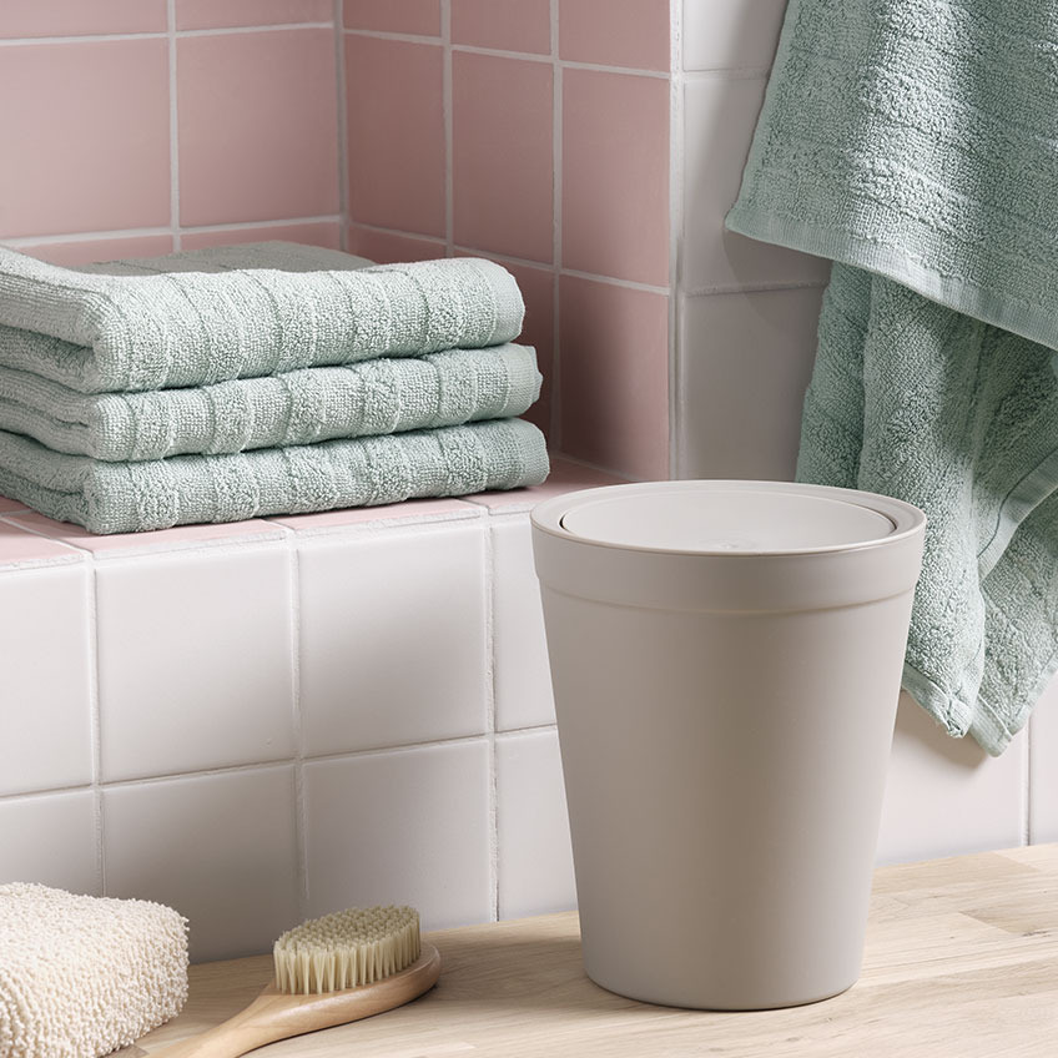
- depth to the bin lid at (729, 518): 1.52 metres
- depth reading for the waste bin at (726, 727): 1.42 metres
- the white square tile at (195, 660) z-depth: 1.52 metres
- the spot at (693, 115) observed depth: 1.59 metres
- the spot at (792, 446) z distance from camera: 1.67 metres
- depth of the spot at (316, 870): 1.56 metres
